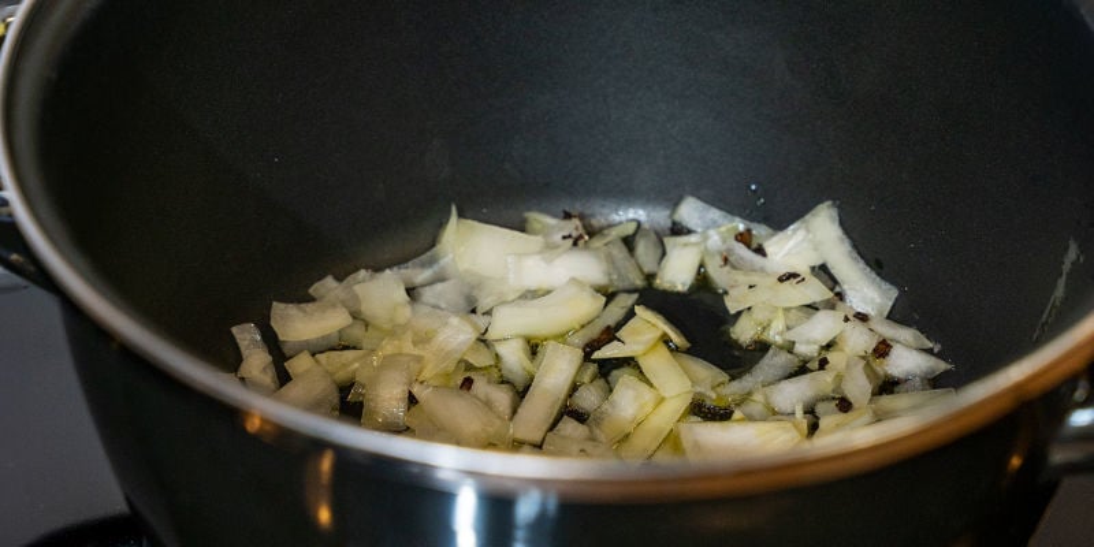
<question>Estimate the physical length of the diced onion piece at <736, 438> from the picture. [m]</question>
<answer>0.025 metres</answer>
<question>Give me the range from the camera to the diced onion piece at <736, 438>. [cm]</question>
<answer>36.9 centimetres</answer>
